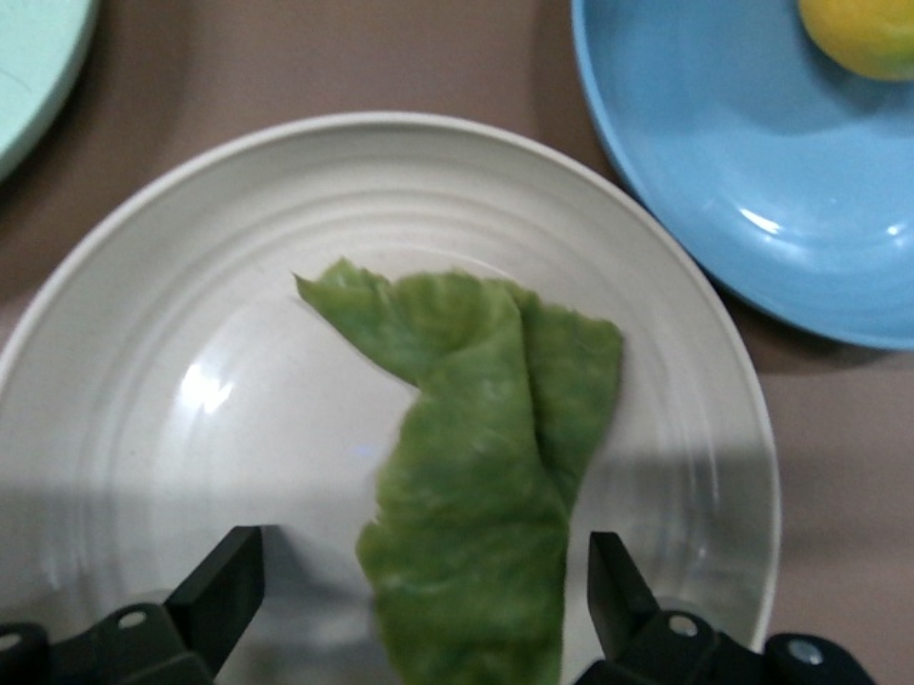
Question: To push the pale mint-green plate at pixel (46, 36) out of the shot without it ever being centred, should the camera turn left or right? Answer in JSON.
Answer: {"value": "right"}

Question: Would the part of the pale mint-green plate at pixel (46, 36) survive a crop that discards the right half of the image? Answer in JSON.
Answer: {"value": "yes"}

